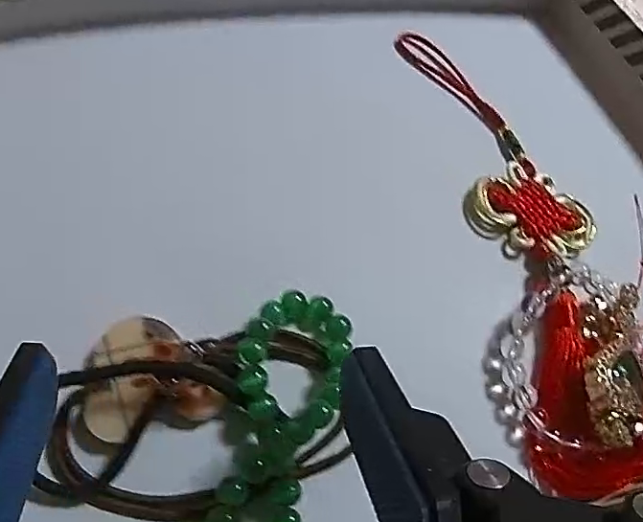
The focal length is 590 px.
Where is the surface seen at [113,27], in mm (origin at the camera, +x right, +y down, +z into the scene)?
(-81, -95, 214)

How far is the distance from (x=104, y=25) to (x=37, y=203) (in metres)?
0.091

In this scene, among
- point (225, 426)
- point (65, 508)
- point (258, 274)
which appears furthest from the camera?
point (258, 274)

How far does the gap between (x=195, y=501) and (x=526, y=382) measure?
104 mm

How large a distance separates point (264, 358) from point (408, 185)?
3.37 inches

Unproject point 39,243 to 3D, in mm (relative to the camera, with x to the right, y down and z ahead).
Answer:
(-83, -5, 161)

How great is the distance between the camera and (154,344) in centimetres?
14.9

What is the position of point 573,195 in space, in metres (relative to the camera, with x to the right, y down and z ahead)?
(0.102, -0.024, 0.222)

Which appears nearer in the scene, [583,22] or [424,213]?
[424,213]

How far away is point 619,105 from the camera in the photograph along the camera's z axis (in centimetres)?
25.9

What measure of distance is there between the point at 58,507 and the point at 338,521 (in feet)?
0.231

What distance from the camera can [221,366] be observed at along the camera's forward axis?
0.490 feet

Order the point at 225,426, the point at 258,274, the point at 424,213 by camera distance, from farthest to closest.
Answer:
the point at 424,213, the point at 258,274, the point at 225,426

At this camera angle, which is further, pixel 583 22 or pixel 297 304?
pixel 583 22

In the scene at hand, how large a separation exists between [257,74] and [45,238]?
10.2 cm

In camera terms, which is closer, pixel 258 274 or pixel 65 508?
pixel 65 508

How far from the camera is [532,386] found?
174 millimetres

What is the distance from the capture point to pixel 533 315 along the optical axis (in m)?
0.188

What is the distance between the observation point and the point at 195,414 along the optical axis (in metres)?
0.145

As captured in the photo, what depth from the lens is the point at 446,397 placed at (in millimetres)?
167

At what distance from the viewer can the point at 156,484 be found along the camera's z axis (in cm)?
13.6

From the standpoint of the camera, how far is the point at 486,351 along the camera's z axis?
6.99 inches

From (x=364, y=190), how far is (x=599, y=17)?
0.176 m
